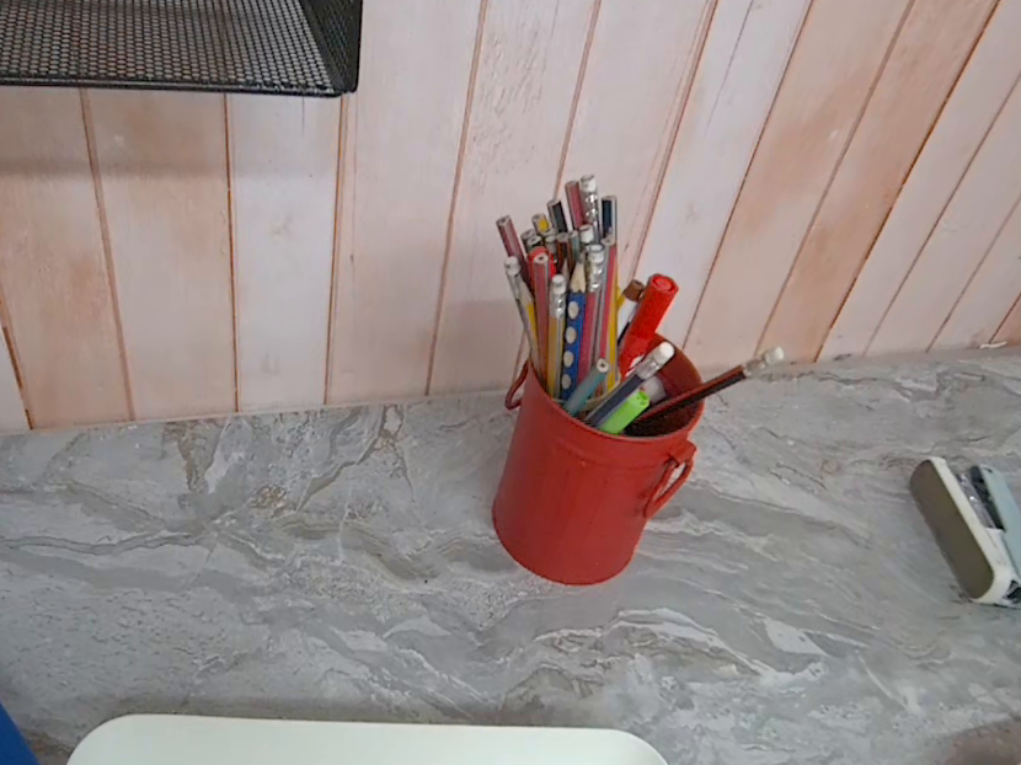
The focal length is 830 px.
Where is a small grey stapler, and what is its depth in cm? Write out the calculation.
Pixel: (973, 517)
Edges: (945, 459), (1018, 605)
Size in pixels = √((1018 − 945)² + (605 − 459)²) = 163 px
Actual size ≈ 9.7 cm
Distance = focal length × actual size ÷ size in pixels = 830 × 9.7 ÷ 163 = 49.4 cm
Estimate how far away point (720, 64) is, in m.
0.500
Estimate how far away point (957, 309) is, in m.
0.686
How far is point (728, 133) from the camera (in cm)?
53.3
